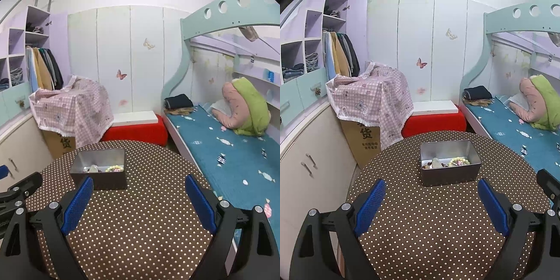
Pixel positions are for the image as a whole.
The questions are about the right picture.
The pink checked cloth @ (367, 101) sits 0.859 m from the camera.
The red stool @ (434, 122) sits 1.463 m from the camera.
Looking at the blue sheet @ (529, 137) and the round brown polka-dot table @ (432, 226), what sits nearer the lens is the round brown polka-dot table.
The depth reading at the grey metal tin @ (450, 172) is 0.295 m.
